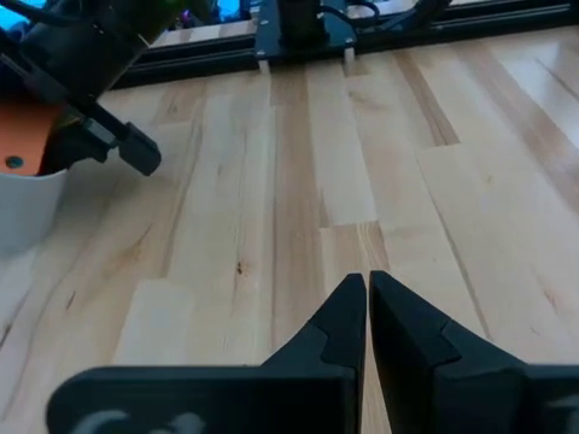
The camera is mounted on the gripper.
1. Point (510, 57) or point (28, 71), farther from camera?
Point (510, 57)
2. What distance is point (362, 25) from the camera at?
About 49.8 cm
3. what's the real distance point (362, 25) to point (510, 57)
About 18.6 cm
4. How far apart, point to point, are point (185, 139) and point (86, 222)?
About 12.5 cm
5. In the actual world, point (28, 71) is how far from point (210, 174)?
About 14.5 cm
